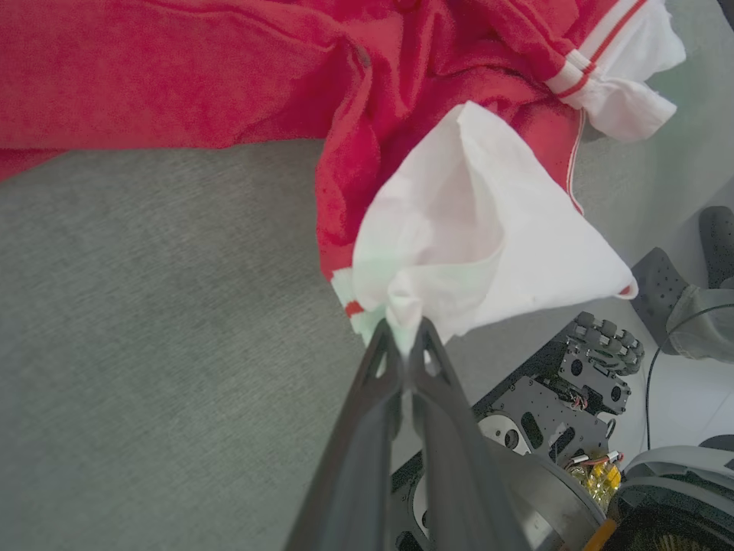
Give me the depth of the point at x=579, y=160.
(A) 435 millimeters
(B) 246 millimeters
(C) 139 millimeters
B

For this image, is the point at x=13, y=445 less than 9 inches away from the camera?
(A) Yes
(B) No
A

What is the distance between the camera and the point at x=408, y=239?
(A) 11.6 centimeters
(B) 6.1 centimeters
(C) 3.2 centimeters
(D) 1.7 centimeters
A

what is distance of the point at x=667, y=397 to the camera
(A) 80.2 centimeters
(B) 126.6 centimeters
A

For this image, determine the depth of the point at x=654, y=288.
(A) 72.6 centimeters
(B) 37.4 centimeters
A

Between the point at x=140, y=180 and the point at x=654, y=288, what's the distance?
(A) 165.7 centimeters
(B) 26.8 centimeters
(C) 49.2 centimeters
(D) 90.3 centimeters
D

